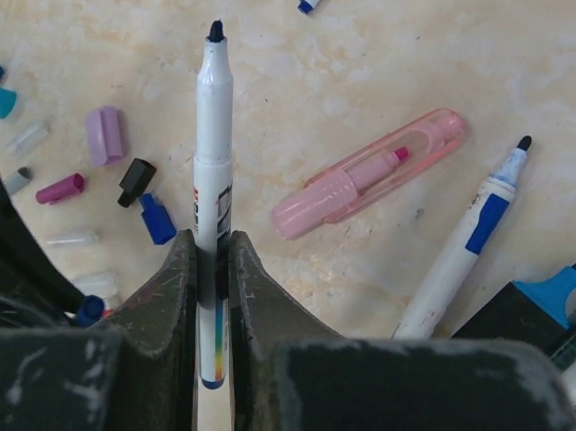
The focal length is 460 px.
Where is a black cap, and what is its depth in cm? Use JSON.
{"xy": [141, 172], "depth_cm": 30.1}
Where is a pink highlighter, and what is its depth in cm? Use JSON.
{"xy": [388, 162], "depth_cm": 23.4}
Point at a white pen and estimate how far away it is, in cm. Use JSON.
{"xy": [212, 162], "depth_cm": 11.0}
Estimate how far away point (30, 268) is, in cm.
21.1
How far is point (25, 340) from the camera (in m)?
0.034
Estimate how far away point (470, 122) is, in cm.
22.8
